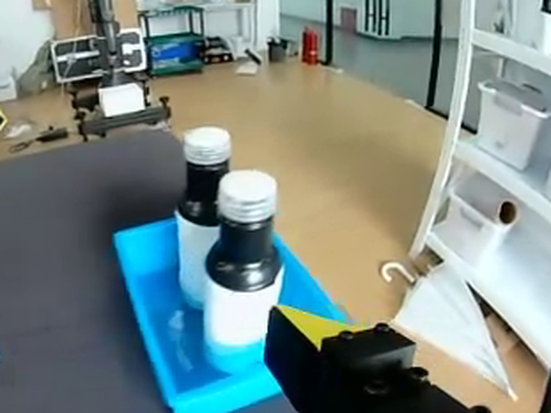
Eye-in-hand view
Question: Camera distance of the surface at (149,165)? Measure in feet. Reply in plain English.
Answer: Along the camera's viewing axis, the surface at (149,165) is 2.2 feet out.

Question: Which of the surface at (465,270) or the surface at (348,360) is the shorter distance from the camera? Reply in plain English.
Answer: Of the surface at (465,270) and the surface at (348,360), the one in front from the camera's view is the surface at (348,360).

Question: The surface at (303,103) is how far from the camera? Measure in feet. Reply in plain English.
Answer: From the viewpoint of this photo, the surface at (303,103) is 10.5 feet away.

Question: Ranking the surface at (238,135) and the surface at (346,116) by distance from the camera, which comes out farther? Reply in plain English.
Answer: In terms of distance to the camera, between the surface at (238,135) and the surface at (346,116) the larger belongs to the surface at (346,116).

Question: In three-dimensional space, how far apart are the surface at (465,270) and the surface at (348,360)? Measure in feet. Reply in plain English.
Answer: The estimated distance from the surface at (348,360) to the surface at (465,270) is 5.0 feet.

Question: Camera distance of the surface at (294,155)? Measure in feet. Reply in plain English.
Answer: In camera coordinates, the surface at (294,155) has a depth of 7.9 feet.

